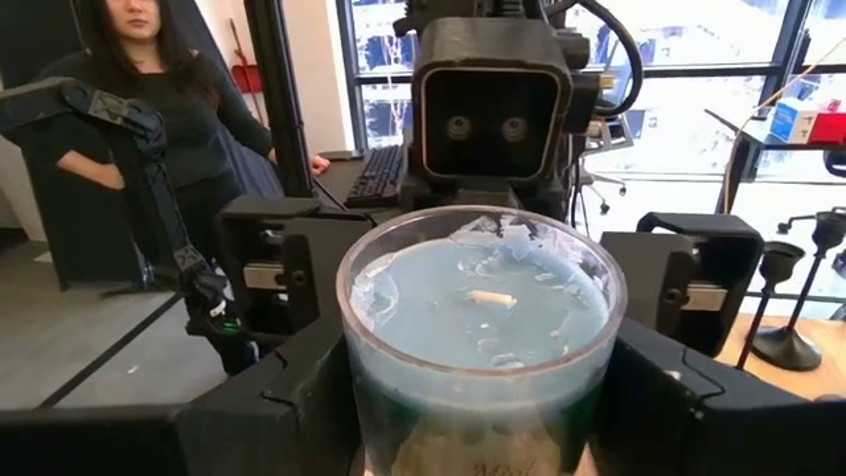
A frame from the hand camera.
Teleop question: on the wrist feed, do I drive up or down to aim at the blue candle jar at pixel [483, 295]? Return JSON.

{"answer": "up"}

